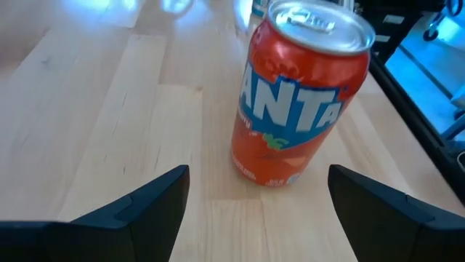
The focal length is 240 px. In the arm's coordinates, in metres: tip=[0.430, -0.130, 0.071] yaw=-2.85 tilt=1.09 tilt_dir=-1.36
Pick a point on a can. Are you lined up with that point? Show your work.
Can: pixel (312, 40)
Going straight down, the gripper lands at: (232, 233)
Offset right in the picture ≈ 0.018 m
Offset up in the picture ≈ 0.042 m
Picture right, in the arm's axes = (cos(yaw), sin(yaw)) = (cos(-2.85), sin(-2.85)) = (-0.958, -0.287)
Picture up, in the arm's axes = (-sin(yaw), cos(yaw)) = (0.287, -0.958)
Move = offset right · picture right + offset up · picture up = 0.018 · (-0.958, -0.287) + 0.042 · (0.287, -0.958) = (-0.005, -0.045) m
New position = tip + move = (0.430, -0.130) + (-0.005, -0.045) = (0.425, -0.175) m
Length of the move = √((-0.005)² + (-0.045)²) = 0.045 m
Lined up (within 0.02 m)? 0.045 ≥ 0.02, so no
